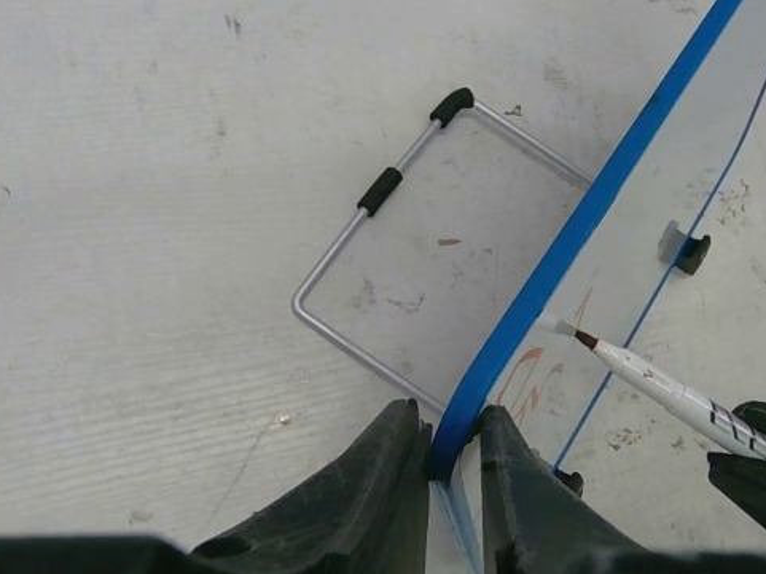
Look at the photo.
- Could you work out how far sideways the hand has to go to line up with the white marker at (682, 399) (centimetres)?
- 6.5 centimetres to the right
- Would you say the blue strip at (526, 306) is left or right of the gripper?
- right
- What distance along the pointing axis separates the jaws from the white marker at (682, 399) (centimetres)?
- 3.2 centimetres
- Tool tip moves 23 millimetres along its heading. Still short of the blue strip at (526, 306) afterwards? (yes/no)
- no
